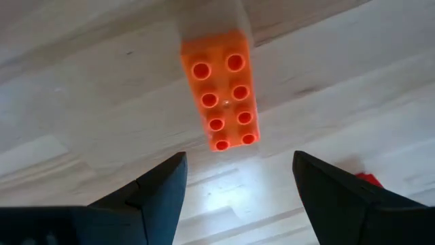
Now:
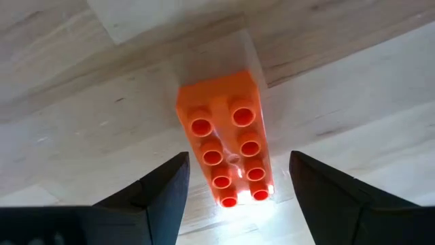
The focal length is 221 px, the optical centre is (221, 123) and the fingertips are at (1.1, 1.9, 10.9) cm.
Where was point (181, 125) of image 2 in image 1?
[183, 72]
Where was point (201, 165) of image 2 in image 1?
[199, 108]
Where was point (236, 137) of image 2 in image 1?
[229, 83]
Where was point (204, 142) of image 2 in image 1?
[203, 87]
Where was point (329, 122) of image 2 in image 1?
[305, 81]
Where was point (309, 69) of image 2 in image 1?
[289, 32]
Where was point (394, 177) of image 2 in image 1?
[359, 135]
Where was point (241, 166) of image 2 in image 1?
[232, 111]
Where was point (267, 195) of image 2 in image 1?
[253, 139]
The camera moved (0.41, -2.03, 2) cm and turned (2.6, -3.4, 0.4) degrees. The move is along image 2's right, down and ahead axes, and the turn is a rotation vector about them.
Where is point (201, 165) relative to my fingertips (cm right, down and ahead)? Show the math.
Same point in image 1: (199, 108)
Lens distortion: small
With the camera's turn undone = (199, 108) rotated by (-2.6, 3.4, -0.4) degrees = (212, 118)
Shift in y = 118 - 165 = -47 px
Pixels from centre = 118 - 123 = -5 px
Depth = (focal length · move down - pixels from centre · move ahead) / shift = (221 · (-2.03) - (-5) · 2) / (-47) = (-448.63 - (-10)) / (-47) = -438.63 / (-47) = 9.3 cm
Right of the camera = (x - centre x) · depth / focal length = (201 - 221) · 9.3 / 221 = -0.8 cm
Down from the camera = (y - centre y) · depth / focal length = (165 - 123) · 9.3 / 221 = 1.8 cm
From the fingertips = (right, down, depth) - fingertips = (-0.8, 1.8, 9.3) - (1.1, 1.9, 10.9) = (-1.9, -0.1, -1.6) cm
Between the fingers? yes
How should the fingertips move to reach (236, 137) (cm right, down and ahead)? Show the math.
Same point in image 1: (229, 83)
Lens distortion: small
With the camera's turn undone = (229, 83) rotated by (-2.6, 3.4, -0.4) degrees = (242, 93)
Shift in y = 93 - 137 = -44 px
Pixels from centre = 93 - 123 = -30 px
Depth = (focal length · move down - pixels from centre · move ahead) / shift = (221 · (-2.03) - (-30) · 2) / (-44) = (-448.63 - (-60)) / (-44) = -388.63 / (-44) = 8.8 cm
Right of the camera = (x - centre x) · depth / focal length = (236 - 221) · 8.8 / 221 = 0.6 cm
Down from the camera = (y - centre y) · depth / focal length = (137 - 123) · 8.8 / 221 = 0.6 cm
From the fingertips = (right, down, depth) - fingertips = (0.6, 0.6, 8.8) - (1.1, 1.9, 10.9) = (-0.5, -1.3, -2.1) cm
Between the fingers? no
